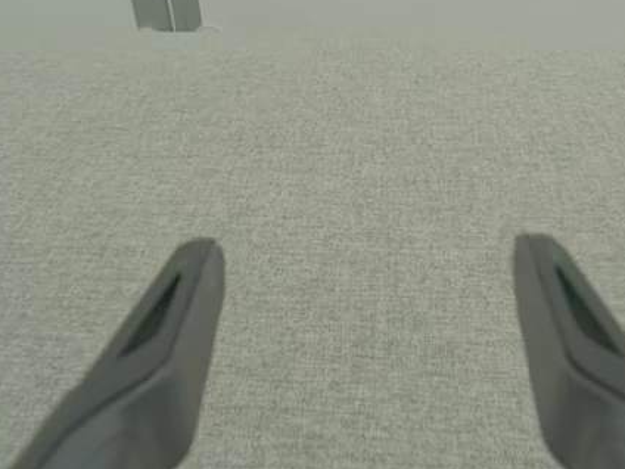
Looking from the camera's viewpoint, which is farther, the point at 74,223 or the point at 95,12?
the point at 95,12

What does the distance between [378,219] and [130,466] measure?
21.1cm

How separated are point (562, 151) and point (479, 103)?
0.06m

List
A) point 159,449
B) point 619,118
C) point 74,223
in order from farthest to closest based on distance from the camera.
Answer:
point 619,118 → point 74,223 → point 159,449

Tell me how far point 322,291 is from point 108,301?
0.07 metres

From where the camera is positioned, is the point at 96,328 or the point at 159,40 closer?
the point at 96,328

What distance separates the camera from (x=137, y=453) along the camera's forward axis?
0.08m

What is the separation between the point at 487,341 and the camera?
0.23m

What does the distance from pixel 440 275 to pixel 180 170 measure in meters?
0.12

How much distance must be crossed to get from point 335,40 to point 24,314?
25.6cm

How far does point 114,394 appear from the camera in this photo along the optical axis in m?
0.08

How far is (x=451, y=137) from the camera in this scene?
1.070 ft

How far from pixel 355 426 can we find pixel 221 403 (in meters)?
0.04

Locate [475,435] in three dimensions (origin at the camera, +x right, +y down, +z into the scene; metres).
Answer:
(0.046, 0.056, 0.205)

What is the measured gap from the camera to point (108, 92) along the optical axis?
0.38 metres

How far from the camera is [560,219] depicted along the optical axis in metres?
0.28

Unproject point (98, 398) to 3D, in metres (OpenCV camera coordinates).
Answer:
(-0.023, 0.018, 0.080)

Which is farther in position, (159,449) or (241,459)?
(241,459)

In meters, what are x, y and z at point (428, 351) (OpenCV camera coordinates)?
(0.036, 0.037, 0.228)

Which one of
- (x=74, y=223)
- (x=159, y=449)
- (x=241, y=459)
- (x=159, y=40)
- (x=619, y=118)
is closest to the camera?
(x=159, y=449)

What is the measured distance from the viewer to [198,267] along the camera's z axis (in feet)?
0.33

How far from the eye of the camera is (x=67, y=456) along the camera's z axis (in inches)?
2.87

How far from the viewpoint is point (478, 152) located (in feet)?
1.03
